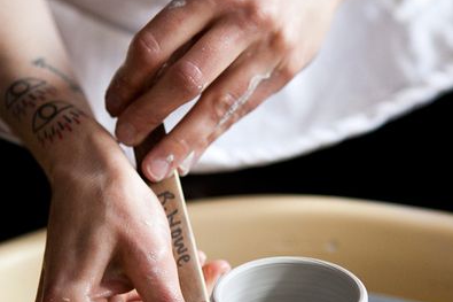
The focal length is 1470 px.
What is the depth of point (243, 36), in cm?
83.1
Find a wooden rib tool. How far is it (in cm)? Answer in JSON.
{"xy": [185, 278], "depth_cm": 80.4}
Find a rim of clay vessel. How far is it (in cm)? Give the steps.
Position in the image: (272, 263)
Edges: (213, 294), (366, 295)
Span in pixels = sqrt((366 - 213)^2 + (295 - 294)^2) = 153 px
Actual span ≈ 7.7 cm
Distance from the camera = focal length * actual span / span in pixels = 1470 * 7.7 / 153 = 74.0 cm
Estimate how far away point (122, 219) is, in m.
0.77
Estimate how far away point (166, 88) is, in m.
0.79
